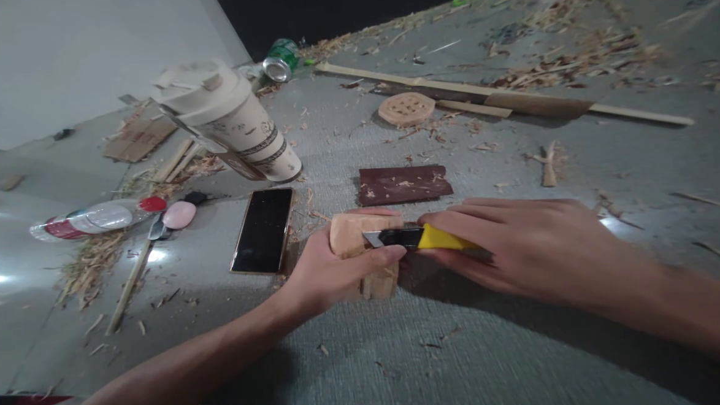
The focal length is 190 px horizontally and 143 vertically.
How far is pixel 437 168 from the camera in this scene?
0.277 meters

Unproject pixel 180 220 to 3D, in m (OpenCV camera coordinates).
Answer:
(-0.299, 0.040, 0.285)

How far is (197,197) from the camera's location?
1.020ft

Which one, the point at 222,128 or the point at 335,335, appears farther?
the point at 335,335

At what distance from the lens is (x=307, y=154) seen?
0.333m

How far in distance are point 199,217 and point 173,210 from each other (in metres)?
0.040

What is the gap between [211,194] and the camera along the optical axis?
0.316 meters

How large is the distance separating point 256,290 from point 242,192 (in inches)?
8.00

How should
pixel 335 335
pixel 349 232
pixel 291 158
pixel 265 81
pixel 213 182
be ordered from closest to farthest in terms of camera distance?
pixel 349 232
pixel 335 335
pixel 291 158
pixel 213 182
pixel 265 81

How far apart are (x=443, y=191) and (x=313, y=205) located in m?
0.174

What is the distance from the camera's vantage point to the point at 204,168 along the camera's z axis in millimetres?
353

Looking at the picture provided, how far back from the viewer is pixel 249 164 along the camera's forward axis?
23.2 centimetres

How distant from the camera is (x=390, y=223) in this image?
0.178 meters

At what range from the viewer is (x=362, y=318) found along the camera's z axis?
0.204 metres

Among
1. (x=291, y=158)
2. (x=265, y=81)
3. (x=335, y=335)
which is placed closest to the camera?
(x=335, y=335)

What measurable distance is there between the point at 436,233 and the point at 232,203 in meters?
0.309

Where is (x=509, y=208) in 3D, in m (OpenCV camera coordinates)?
(0.109, 0.006, 0.159)

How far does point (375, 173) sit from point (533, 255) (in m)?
0.195

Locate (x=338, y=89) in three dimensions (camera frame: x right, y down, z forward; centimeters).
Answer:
(-4.6, -31.0, 40.9)

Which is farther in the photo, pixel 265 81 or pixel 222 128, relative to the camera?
pixel 265 81

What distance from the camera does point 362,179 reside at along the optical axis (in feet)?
0.924

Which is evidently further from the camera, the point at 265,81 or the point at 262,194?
the point at 265,81

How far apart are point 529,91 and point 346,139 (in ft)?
0.894
